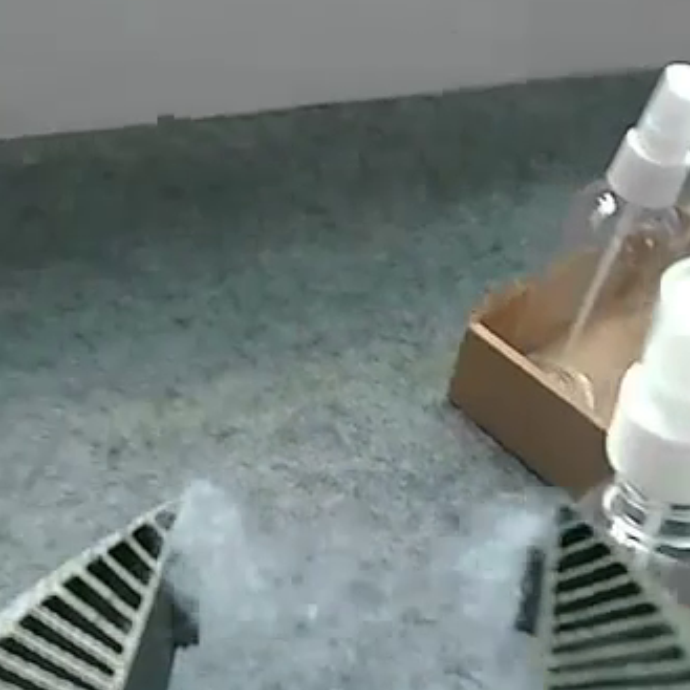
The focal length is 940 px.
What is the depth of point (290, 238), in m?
0.434
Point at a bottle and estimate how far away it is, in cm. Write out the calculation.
Position in the image: (623, 227)
Opposite edges: (572, 208), (671, 249)
Apparent size = sqrt((671 - 572)^2 + (249 - 208)^2) = 107 px
Actual size: about 3.7 cm
Distance = focal length * actual size / apparent size = 940 * 3.7 / 107 = 32.5 cm
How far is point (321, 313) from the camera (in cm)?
40.2
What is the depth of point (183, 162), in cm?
46.7
